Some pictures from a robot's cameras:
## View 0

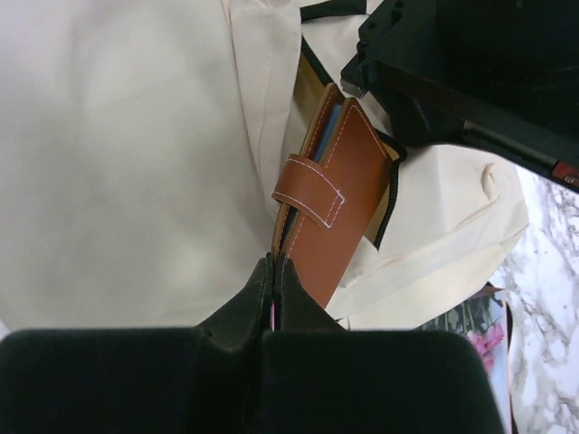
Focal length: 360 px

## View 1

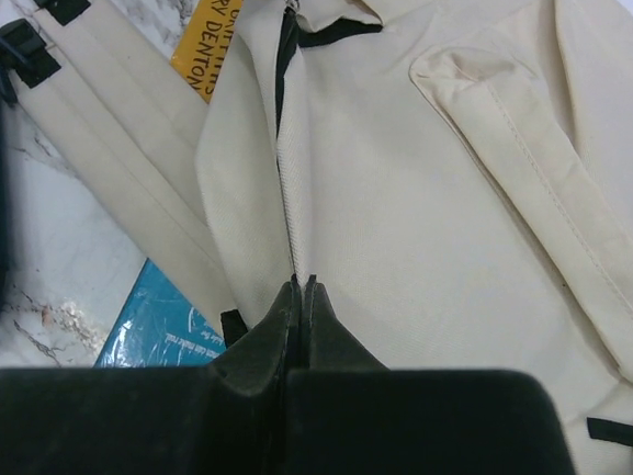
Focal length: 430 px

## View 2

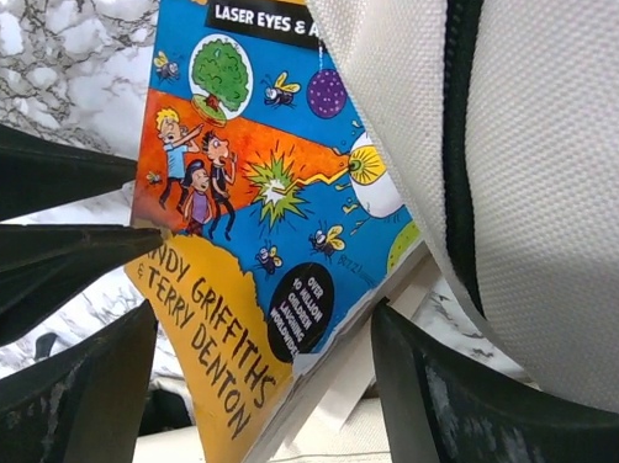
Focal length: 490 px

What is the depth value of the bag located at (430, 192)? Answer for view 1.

That's 0.254 meters.

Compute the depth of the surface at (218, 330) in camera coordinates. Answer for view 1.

0.240 meters.

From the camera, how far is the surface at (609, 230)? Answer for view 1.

The camera is 0.249 meters from the surface at (609, 230).

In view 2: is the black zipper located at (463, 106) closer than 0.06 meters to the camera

No.

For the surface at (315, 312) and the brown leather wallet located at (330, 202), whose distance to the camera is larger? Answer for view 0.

It's the brown leather wallet located at (330, 202).

